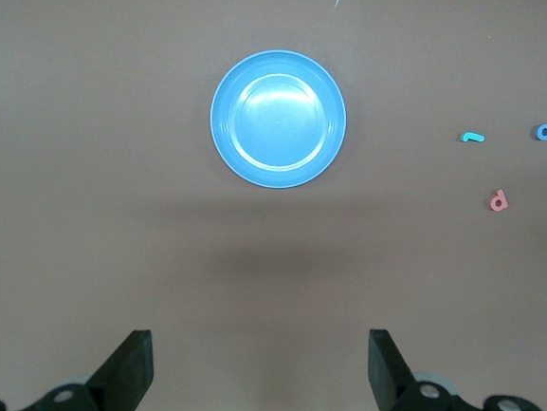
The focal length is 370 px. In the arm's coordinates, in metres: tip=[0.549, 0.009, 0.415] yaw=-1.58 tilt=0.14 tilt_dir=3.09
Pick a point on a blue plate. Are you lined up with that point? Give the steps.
Blue plate: at (278, 119)
Going straight down, the gripper lands at: (279, 180)
Offset right in the image ≈ 0.000 m
Offset up in the image ≈ 0.091 m
Image right, in the arm's axes = (cos(yaw), sin(yaw)) = (cos(-1.58), sin(-1.58)) = (-0.009, -1.000)
Image up, in the arm's axes = (-sin(yaw), cos(yaw)) = (1.000, -0.009)
Move = offset right · image right + offset up · image up = 0.000 · (-0.009, -1.000) + 0.091 · (1.000, -0.009) = (0.091, -0.001) m
Target = tip + move = (0.549, 0.009) + (0.091, -0.001) = (0.640, 0.008) m
Length of the move = √(0.091² + (-0.001)²) = 0.091 m
Lined up (within 0.02 m)? 0.091 ≥ 0.02, so no
